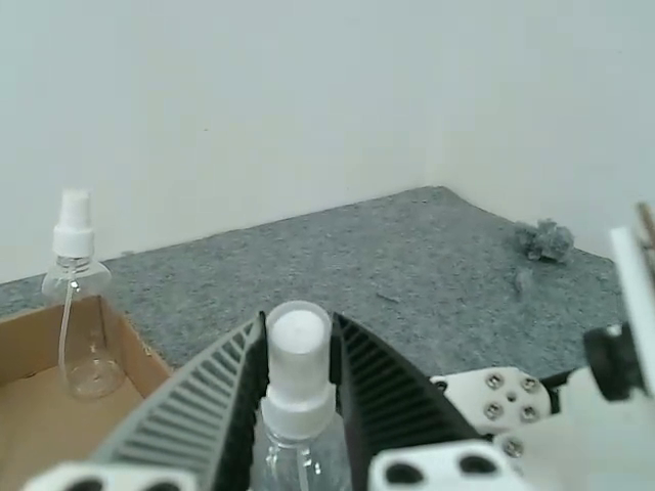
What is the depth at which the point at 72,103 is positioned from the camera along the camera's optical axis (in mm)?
427

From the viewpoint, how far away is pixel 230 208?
1.940 feet

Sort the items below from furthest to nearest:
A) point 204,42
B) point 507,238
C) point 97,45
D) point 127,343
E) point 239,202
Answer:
point 507,238, point 239,202, point 204,42, point 97,45, point 127,343

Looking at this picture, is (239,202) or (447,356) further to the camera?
(239,202)

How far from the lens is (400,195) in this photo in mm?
790

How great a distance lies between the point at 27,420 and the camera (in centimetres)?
31.0

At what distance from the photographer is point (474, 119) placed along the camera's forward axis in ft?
2.496

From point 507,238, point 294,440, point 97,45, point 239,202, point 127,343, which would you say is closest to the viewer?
point 294,440

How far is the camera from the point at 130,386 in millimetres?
347

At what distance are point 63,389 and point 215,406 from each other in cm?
30.6

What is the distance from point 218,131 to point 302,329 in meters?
0.445

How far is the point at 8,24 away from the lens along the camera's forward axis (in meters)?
0.371

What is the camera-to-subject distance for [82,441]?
301mm

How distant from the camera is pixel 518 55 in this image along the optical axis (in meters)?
0.676

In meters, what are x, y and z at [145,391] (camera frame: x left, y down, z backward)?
(0.129, 0.103, -0.331)

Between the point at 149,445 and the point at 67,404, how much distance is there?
0.972 ft

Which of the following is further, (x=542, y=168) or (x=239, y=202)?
(x=542, y=168)

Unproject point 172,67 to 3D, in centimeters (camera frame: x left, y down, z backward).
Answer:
(15.6, -18.4, -47.1)

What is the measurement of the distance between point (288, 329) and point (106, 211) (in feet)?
1.376

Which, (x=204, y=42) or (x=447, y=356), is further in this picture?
(x=204, y=42)

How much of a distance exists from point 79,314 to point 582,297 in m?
0.529

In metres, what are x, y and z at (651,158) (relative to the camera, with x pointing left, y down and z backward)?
(-0.407, -0.112, -0.578)

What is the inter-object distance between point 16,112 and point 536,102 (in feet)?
2.110
